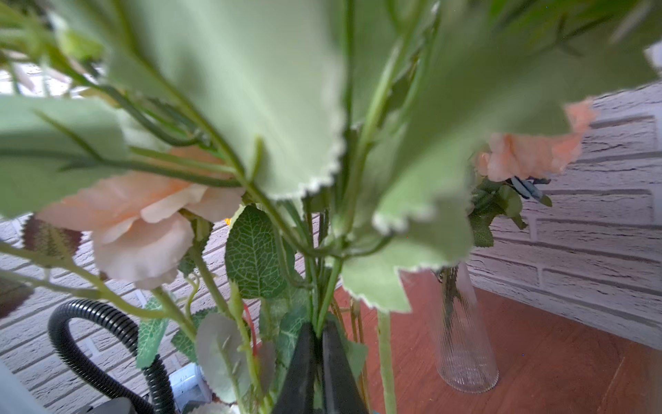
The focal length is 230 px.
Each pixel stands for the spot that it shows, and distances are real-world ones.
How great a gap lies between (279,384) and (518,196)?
276 mm

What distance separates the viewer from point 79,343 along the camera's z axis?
1.704 feet

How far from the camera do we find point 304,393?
0.202ft

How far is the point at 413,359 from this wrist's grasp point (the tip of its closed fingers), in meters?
0.418

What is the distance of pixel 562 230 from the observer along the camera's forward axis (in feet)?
1.208

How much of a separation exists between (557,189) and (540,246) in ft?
0.327

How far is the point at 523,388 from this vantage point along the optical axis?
32.4 centimetres

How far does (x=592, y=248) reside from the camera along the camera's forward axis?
1.136ft

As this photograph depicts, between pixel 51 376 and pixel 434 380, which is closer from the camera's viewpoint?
pixel 434 380

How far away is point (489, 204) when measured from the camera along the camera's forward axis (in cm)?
25.0

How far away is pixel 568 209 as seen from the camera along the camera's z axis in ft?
1.161

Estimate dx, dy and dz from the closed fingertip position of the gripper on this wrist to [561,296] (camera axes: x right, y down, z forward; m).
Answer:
(0.414, 0.097, 0.302)

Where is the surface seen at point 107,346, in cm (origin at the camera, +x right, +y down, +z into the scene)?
(-49.7, 31.1, 54.0)

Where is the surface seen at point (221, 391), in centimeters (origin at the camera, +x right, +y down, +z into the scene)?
(-4.5, 8.0, 10.6)

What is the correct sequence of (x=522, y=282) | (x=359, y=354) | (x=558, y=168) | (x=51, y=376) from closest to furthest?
(x=359, y=354)
(x=558, y=168)
(x=522, y=282)
(x=51, y=376)

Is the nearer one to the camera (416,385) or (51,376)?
(416,385)

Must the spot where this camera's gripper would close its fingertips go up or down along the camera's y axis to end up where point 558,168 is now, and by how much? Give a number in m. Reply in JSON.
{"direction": "up", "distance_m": 0.069}

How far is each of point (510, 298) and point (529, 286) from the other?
5.0 cm

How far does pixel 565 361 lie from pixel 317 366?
470 millimetres

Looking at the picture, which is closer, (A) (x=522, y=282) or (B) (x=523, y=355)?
(B) (x=523, y=355)

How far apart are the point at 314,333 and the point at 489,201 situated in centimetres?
24.9

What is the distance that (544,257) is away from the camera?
0.402 meters

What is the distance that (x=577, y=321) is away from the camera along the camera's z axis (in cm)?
38.7

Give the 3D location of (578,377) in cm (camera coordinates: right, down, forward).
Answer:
(35.0, 21.9, 31.3)

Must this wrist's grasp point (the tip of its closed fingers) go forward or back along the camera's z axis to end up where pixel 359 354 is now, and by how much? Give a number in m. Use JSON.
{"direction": "back", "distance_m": 0.019}

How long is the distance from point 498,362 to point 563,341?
0.342ft

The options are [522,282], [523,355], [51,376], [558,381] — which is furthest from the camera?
[51,376]
